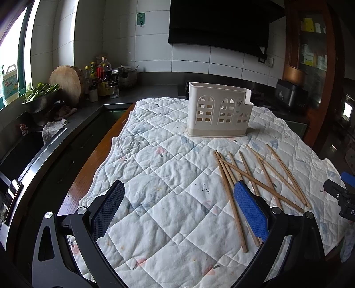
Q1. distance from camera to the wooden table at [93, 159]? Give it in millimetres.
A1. 305 mm

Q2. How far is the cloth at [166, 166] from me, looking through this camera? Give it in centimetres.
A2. 29.0 cm

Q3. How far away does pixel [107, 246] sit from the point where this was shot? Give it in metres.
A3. 0.137 m

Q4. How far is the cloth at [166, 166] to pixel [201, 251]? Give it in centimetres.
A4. 18.7 cm

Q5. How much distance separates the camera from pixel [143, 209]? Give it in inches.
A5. 8.0 in

